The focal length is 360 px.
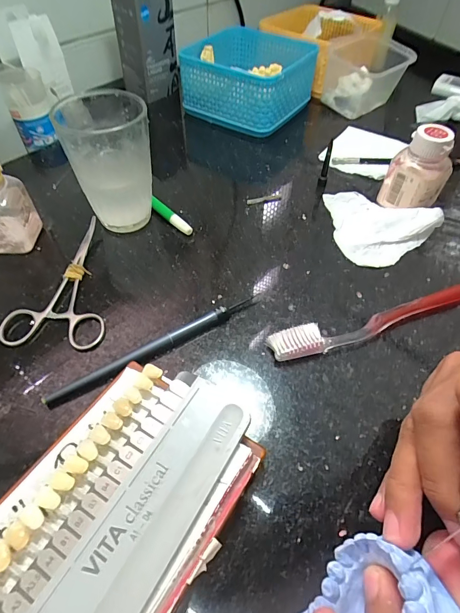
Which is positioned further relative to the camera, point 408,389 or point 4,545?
point 408,389

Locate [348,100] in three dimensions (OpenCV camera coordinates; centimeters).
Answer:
(15.0, -26.3, 46.1)

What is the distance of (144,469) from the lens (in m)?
0.17

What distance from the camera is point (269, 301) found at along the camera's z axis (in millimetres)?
274

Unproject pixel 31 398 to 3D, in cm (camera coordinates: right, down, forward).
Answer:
(-12.2, 5.7, 22.3)

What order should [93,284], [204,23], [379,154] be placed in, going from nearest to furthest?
[93,284] < [379,154] < [204,23]

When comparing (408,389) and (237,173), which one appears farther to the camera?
(237,173)

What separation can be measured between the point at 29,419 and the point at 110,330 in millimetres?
73

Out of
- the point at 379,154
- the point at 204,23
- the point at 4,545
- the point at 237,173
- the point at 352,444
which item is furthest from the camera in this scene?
the point at 204,23

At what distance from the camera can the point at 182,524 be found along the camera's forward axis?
0.16m

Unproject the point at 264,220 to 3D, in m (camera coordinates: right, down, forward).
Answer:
(0.032, -0.079, 0.330)

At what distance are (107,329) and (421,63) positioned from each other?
600mm

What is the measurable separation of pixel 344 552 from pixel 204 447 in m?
0.07

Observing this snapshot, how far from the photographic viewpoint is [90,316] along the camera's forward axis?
258 mm

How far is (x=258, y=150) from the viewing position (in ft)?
1.35

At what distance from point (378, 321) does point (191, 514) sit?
6.75 inches

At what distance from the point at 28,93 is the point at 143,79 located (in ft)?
0.45

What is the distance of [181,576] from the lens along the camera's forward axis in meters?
0.16

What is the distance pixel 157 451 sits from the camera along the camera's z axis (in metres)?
0.18

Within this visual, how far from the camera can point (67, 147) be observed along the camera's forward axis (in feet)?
0.85

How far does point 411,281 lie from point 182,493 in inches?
9.03

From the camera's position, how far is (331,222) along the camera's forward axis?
0.33 meters

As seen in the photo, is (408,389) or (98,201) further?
(98,201)
